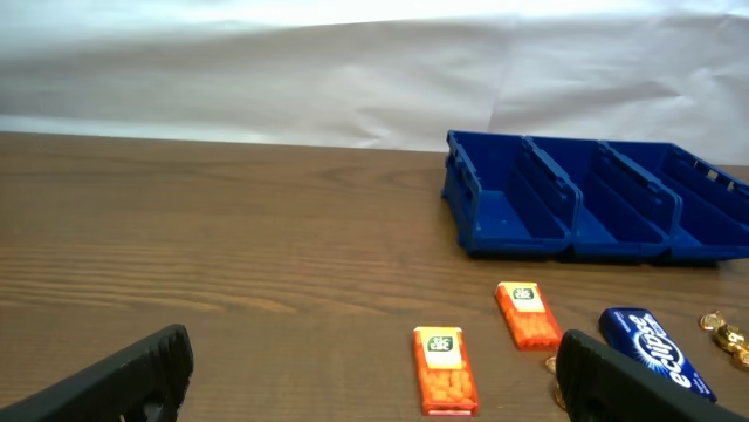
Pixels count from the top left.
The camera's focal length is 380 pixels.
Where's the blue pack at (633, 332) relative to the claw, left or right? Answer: Should be right.
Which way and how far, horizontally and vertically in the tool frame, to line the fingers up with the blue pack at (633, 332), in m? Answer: Go 0.196 metres to the right and 0.137 metres down.
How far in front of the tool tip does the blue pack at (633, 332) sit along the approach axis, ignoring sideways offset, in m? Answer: Still 0.160 metres.
